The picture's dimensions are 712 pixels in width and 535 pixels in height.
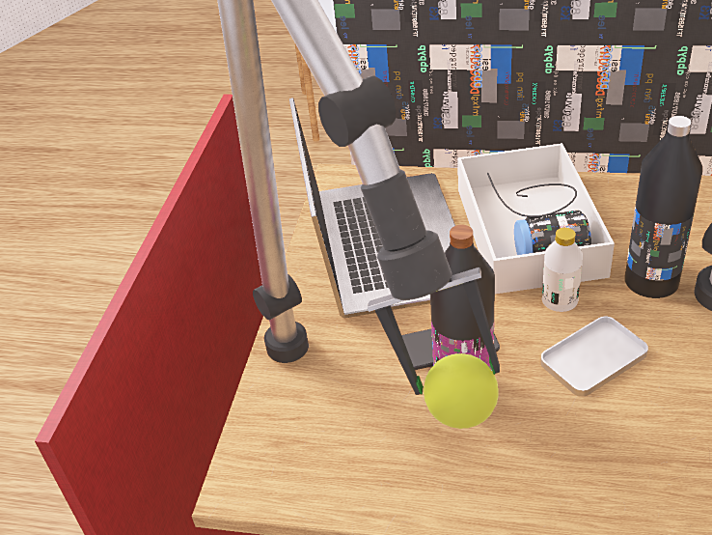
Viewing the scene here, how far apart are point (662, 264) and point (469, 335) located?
399 millimetres

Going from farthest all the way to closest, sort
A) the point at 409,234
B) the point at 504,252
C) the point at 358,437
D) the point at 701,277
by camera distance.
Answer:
1. the point at 504,252
2. the point at 701,277
3. the point at 358,437
4. the point at 409,234

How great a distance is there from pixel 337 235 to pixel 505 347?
0.40m

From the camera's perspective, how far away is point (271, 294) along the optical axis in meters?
1.33

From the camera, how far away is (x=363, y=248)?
62.80 inches

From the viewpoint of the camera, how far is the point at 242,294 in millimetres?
1890

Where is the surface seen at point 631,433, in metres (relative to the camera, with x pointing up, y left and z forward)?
(-0.235, -0.391, 1.259)

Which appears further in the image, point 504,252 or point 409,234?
point 504,252

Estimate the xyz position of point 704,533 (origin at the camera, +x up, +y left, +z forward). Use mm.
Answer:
(-340, -446, 1133)

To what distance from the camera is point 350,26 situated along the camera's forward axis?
1964 millimetres

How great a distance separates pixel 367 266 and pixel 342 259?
0.05m

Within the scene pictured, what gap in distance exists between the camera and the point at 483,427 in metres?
1.29

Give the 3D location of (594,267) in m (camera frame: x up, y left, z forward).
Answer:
(0.001, -0.398, 1.479)

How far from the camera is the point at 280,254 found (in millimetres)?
1279

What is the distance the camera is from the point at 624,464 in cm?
122.1

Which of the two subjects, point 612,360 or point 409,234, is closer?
point 409,234

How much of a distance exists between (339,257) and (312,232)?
4.19 inches

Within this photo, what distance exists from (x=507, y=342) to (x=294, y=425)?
36.4 centimetres

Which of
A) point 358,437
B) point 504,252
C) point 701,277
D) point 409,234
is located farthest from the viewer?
point 504,252

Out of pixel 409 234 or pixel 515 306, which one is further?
pixel 515 306

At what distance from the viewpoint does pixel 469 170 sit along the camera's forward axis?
168.6 cm

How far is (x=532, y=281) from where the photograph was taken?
148.5 centimetres

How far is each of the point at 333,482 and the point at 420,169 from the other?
752 millimetres
